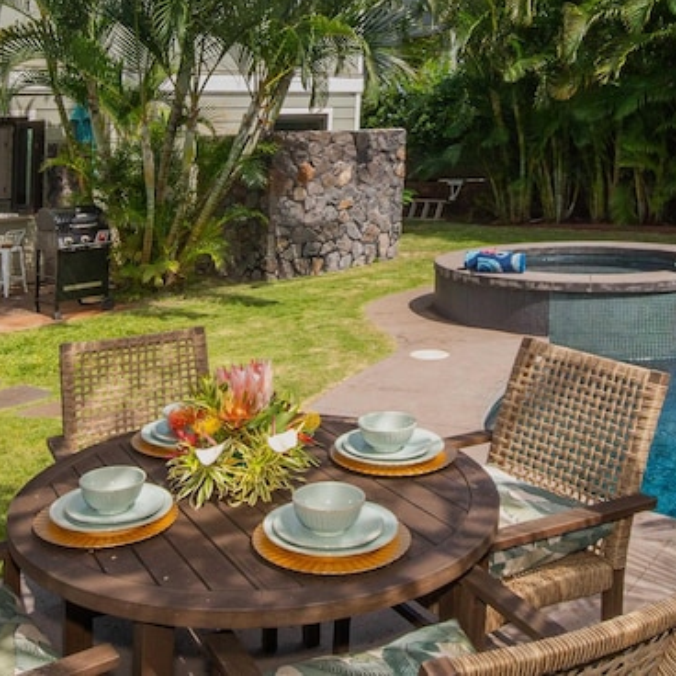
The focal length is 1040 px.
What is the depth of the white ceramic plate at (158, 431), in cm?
400.0
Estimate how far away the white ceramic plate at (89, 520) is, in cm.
327.7
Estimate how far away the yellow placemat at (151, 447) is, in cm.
393.6
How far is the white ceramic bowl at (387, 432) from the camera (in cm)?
378.9
